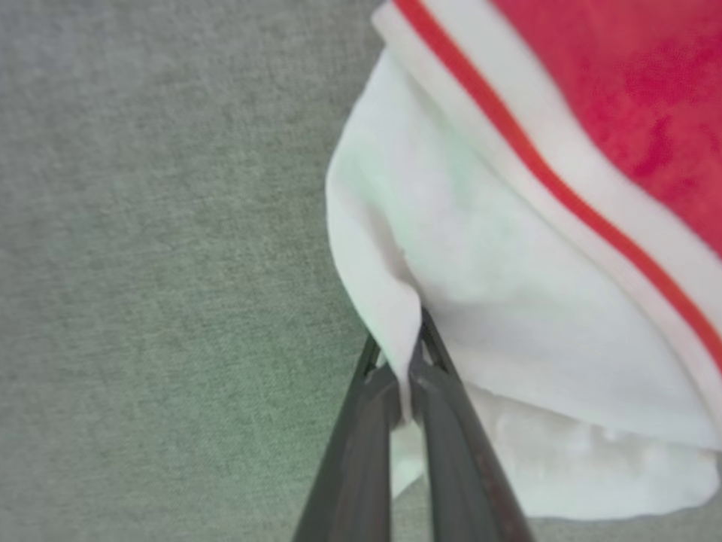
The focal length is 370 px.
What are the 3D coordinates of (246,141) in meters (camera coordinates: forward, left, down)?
(0.099, 0.030, -0.034)

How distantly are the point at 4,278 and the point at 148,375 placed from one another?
2.02 inches

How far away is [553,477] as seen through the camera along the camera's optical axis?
0.094m

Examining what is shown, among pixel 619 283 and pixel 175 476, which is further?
pixel 175 476

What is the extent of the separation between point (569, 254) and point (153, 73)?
0.113m

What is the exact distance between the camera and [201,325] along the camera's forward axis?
0.113m

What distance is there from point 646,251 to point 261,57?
0.346ft

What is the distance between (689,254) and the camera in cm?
7.9

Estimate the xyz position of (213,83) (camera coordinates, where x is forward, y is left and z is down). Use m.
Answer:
(0.097, 0.037, -0.048)

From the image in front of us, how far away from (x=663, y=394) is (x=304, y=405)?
0.100 metres

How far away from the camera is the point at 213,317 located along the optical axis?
0.112 metres

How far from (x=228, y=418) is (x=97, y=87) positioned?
3.90 inches

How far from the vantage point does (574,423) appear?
9.4cm

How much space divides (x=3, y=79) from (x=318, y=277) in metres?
0.097

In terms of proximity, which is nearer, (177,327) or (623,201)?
(623,201)

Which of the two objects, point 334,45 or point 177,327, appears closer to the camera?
point 334,45

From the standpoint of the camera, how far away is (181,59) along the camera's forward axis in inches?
3.80

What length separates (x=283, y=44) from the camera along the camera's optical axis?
3.64 inches

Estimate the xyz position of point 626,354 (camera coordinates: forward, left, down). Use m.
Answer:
(0.087, -0.067, 0.022)

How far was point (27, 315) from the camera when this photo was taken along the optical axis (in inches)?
4.75

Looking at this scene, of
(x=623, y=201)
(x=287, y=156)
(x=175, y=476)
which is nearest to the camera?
(x=623, y=201)

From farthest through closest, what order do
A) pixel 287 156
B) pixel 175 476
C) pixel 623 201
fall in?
pixel 175 476, pixel 287 156, pixel 623 201

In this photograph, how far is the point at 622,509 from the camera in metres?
0.093
